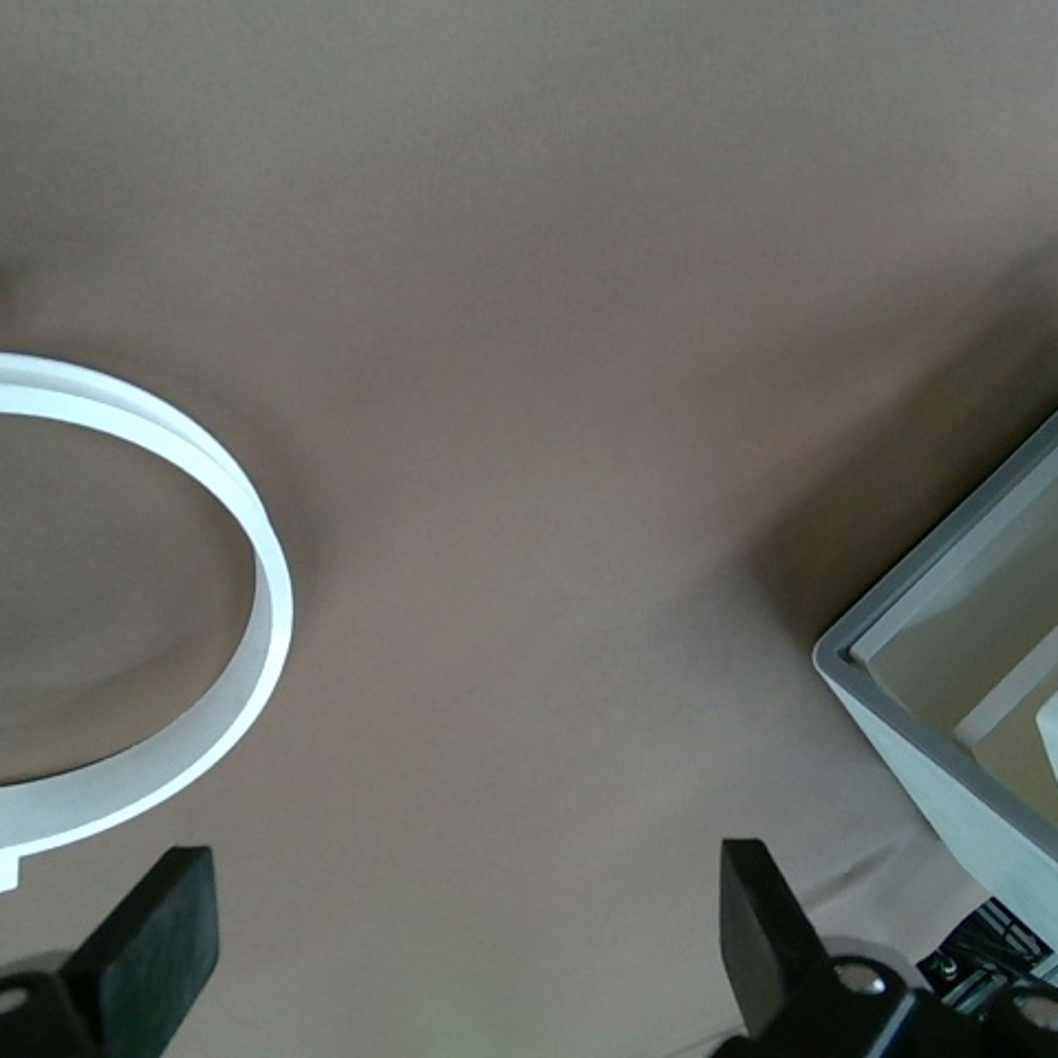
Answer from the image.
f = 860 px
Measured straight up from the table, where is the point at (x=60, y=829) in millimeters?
18 millimeters
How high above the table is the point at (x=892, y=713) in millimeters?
57 millimeters
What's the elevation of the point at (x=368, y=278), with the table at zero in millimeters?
0 millimeters
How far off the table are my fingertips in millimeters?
150 millimeters
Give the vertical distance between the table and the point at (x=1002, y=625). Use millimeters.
53 millimeters
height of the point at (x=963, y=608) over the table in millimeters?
35 millimeters
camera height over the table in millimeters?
249 millimeters
